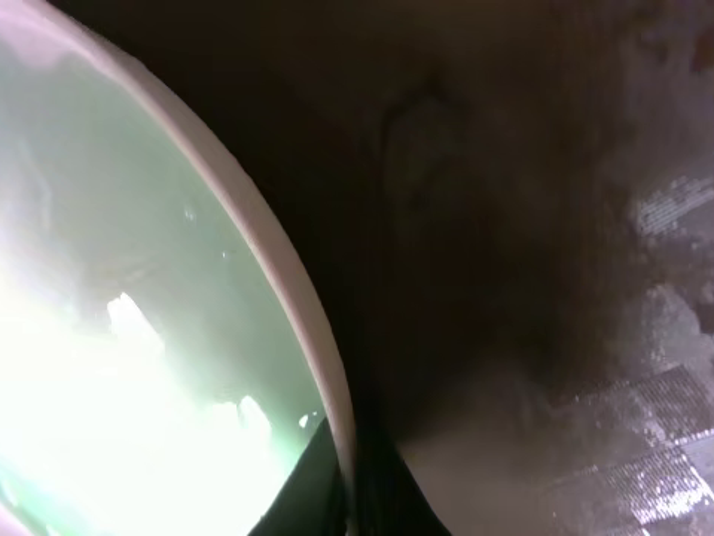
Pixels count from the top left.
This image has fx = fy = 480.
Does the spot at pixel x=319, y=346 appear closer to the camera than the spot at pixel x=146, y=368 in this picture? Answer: yes
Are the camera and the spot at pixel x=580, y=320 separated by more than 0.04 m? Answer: yes
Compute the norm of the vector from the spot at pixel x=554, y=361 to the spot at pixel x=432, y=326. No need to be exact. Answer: 0.02 m
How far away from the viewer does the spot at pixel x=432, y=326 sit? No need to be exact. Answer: 0.09 m
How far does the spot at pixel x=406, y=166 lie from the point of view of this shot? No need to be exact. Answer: 0.08 m
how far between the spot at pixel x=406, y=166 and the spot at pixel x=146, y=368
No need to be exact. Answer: 0.08 m
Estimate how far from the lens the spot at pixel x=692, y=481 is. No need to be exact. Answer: 0.08 m
